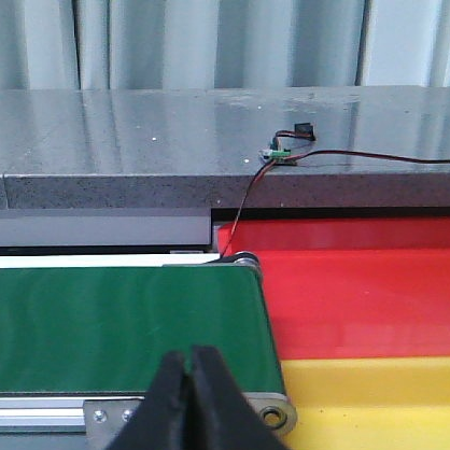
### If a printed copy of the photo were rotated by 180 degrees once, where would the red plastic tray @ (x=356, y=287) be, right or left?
left

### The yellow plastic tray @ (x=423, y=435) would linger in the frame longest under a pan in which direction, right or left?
right

